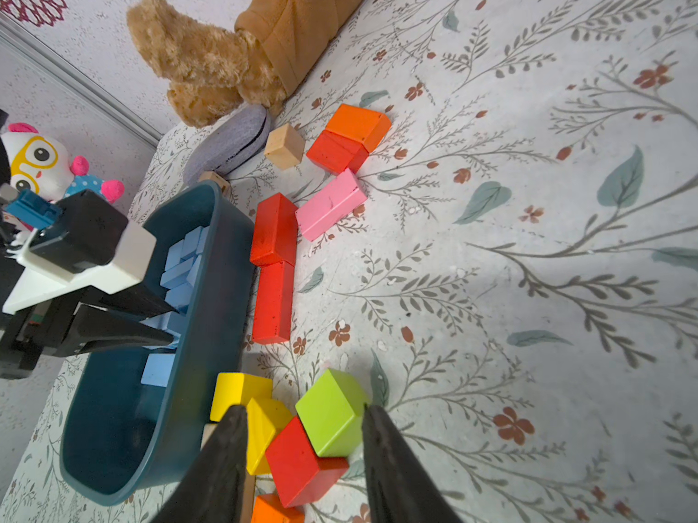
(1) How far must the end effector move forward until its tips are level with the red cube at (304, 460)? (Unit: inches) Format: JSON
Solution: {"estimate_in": 1.5}
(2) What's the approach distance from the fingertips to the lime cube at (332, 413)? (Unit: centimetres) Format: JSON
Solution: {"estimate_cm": 4.8}
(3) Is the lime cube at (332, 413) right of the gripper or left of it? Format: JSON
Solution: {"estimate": "right"}
